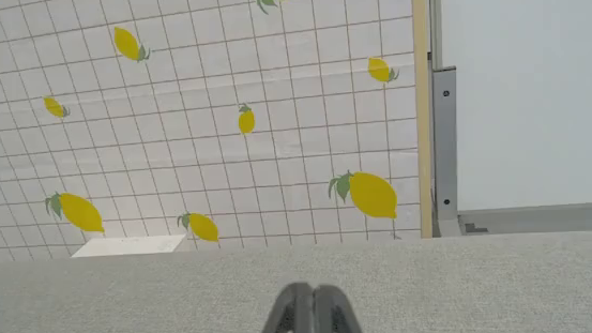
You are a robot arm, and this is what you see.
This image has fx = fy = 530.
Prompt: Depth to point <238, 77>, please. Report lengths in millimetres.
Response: 843 mm

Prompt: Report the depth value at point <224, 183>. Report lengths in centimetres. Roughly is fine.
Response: 91 cm

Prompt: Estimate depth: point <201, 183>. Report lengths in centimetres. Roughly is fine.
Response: 92 cm

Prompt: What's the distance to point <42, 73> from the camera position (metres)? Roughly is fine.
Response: 0.91 m

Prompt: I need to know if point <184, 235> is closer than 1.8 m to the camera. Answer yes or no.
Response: yes

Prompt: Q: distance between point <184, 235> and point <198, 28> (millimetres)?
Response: 360 mm

